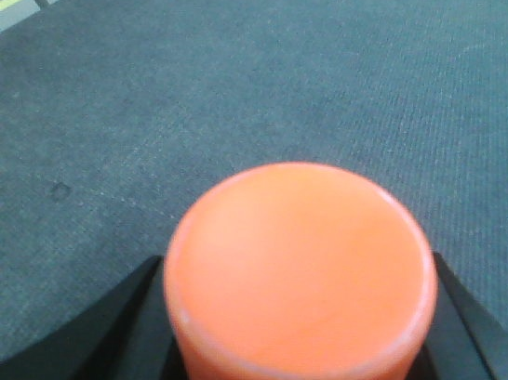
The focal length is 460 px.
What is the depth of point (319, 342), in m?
0.064
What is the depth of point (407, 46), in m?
0.272
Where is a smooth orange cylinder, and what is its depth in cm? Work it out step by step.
Pixel: (300, 275)
Edges: (165, 279), (435, 279)
Apparent size = 435 − 165 = 270 px
Physical size ≈ 4.2 cm
Distance = focal length × physical size ÷ apparent size = 460 × 4.2 ÷ 270 = 7.2 cm
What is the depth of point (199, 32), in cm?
26.1
